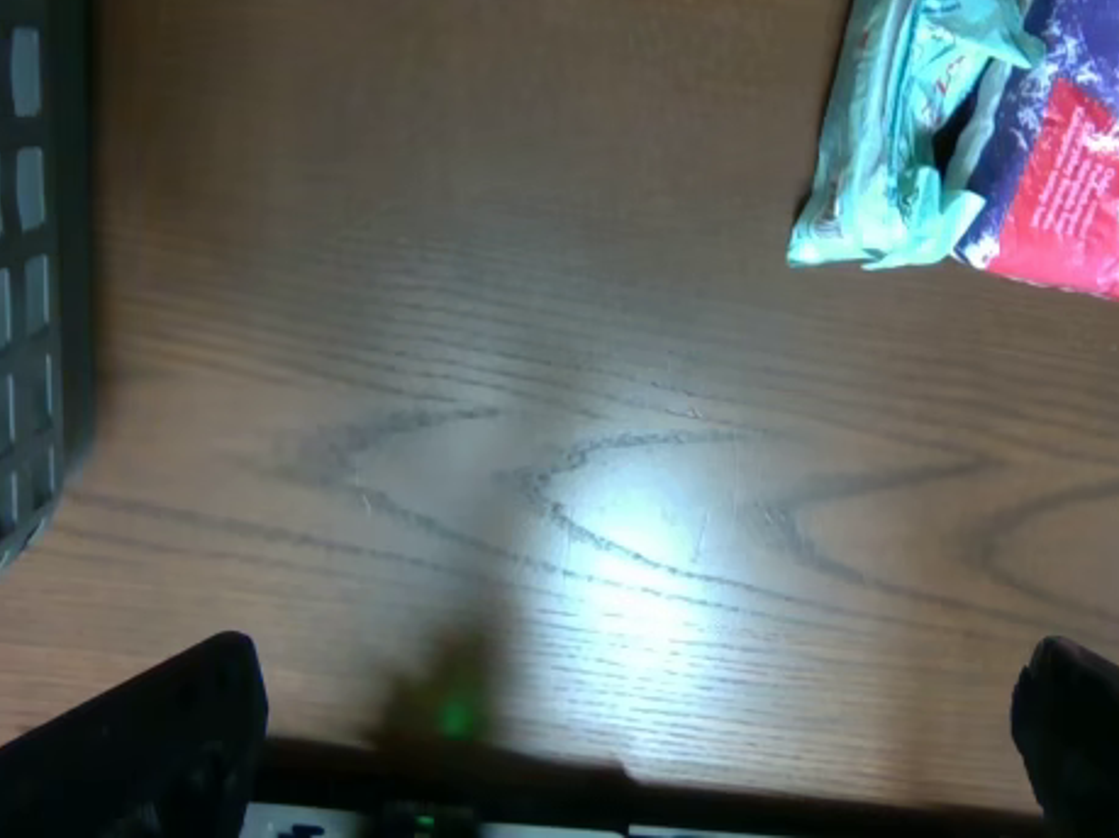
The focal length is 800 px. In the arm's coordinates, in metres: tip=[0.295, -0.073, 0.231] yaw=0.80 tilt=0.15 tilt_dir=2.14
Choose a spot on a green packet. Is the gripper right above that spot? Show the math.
Green packet: pixel (934, 23)
Where the gripper would land: (614, 303)
Offset right in the picture ~ 0.100 m
Offset up in the picture ~ 0.100 m
Picture right, in the arm's axes = (cos(yaw), sin(yaw)) = (cos(0.80), sin(0.80)) = (0.697, 0.717)
Picture up, in the arm's axes = (-sin(yaw), cos(yaw)) = (-0.717, 0.697)
Move = offset right * picture right + offset up * picture up = 0.100 * (0.697, 0.717) + 0.100 * (-0.717, 0.697) = (-0.002, 0.141) m
New position = tip + move = (0.295, -0.073) + (-0.002, 0.141) = (0.293, 0.068) m
Length of the move = sqrt((-0.002)**2 + 0.141**2) = 0.141 m
Lined up (within 0.02 m)? 0.141 >= 0.02, so no
